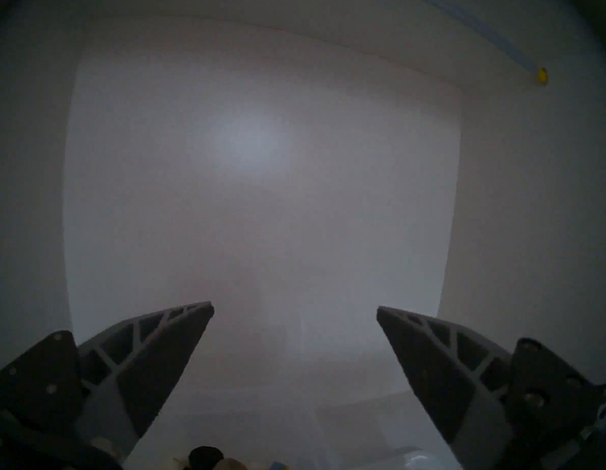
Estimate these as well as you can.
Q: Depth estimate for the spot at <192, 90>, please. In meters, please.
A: Around 0.47 m.
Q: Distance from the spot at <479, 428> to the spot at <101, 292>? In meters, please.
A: Around 0.63 m.
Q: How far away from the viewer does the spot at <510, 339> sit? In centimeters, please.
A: Around 51 cm.
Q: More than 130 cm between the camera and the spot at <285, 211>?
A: No.
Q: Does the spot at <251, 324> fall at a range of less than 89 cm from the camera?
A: Yes.
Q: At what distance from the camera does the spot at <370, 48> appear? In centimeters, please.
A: Around 54 cm.
